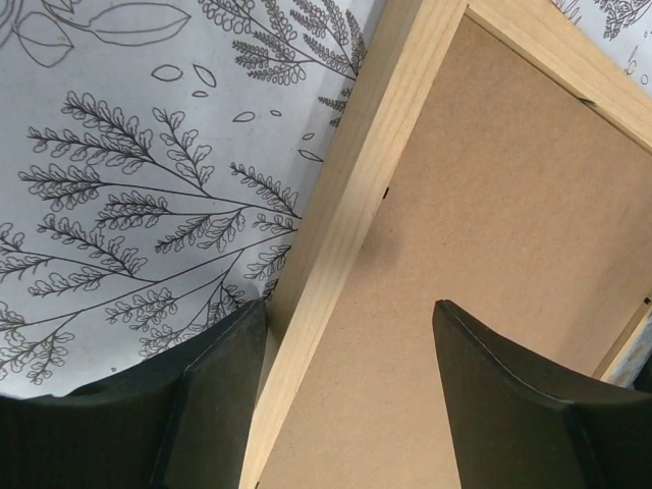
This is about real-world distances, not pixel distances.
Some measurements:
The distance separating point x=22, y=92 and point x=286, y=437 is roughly 15 centimetres.
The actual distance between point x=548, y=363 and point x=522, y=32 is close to 11 centimetres.
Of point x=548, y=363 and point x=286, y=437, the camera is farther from point x=286, y=437.
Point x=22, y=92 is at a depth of 9 centimetres.
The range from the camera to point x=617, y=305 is 31 centimetres.
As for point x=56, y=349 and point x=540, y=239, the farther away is point x=540, y=239.
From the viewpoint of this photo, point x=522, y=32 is 14 centimetres away.
